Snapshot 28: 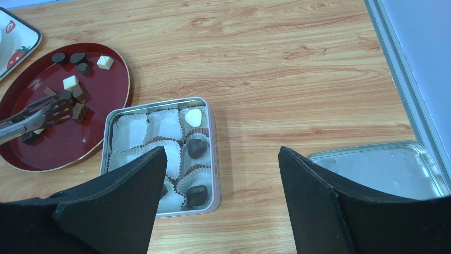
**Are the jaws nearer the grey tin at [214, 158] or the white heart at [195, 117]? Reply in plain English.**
Comparing distances from the fingertips to the grey tin at [214, 158] and to the white heart at [195, 117], the shorter one belongs to the grey tin.

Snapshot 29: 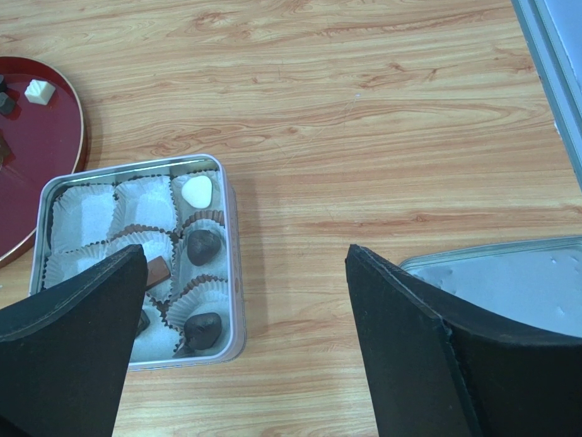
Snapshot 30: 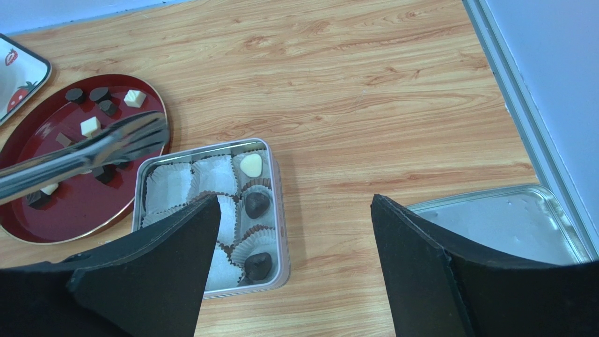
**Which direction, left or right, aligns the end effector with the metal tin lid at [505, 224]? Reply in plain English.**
For alignment with the metal tin lid at [505, 224], the direction of travel is right.

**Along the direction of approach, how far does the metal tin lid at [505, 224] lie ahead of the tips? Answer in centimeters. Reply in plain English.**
The axial distance from the jaws to the metal tin lid at [505, 224] is 9.2 centimeters.

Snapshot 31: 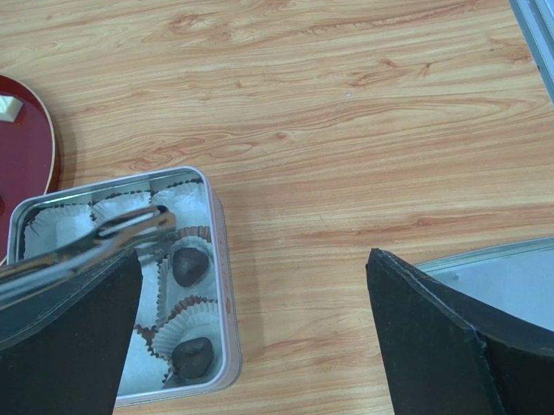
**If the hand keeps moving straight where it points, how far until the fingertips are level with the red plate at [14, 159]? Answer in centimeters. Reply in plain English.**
Projected onto the approach axis, the distance from the fingertips to the red plate at [14, 159] comes to 27.4 centimeters.

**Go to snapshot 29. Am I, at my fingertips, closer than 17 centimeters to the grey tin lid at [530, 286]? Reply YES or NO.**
NO

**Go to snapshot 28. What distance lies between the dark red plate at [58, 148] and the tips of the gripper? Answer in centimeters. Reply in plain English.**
The straight-line distance between the gripper tips and the dark red plate at [58, 148] is 44.3 centimeters.

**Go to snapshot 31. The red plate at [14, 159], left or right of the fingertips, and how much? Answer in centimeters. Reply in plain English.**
In the left-right direction, the red plate at [14, 159] is displaced from the claw by 26.5 centimeters to the left.

